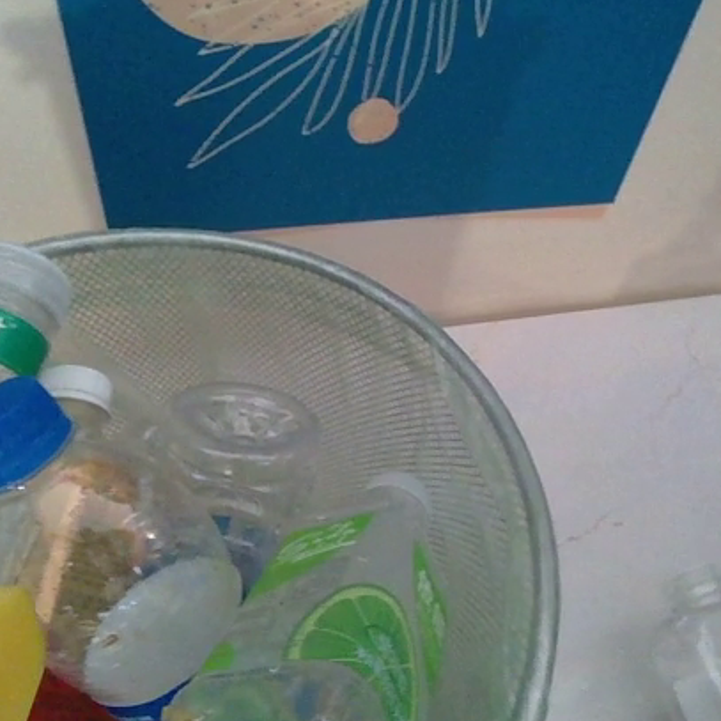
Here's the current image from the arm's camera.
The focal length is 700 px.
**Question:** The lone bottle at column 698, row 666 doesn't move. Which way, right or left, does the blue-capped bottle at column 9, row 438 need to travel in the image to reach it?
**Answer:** right

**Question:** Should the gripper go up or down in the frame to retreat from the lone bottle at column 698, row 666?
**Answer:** up

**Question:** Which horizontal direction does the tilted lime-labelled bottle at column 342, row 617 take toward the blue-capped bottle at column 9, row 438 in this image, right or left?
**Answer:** left

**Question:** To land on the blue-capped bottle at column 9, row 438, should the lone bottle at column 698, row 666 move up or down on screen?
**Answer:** up

